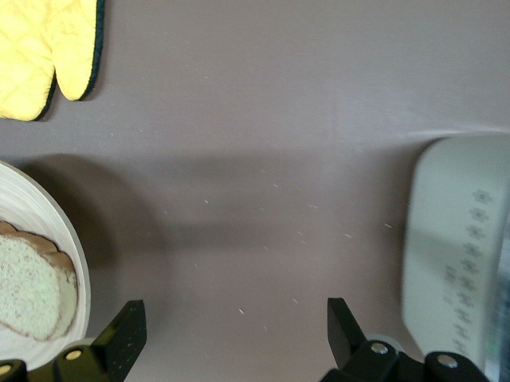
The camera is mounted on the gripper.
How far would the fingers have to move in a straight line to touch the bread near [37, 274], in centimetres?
About 28.7 cm
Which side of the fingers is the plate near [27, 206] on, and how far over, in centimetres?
23.3 cm left
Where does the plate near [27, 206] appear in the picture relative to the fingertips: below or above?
Above
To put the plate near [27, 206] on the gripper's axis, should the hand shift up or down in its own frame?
Up
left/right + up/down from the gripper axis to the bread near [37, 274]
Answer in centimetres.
22.7 cm left and 5.0 cm down
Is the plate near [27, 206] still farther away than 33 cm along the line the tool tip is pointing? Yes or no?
No
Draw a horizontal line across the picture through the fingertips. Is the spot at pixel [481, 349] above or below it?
Below
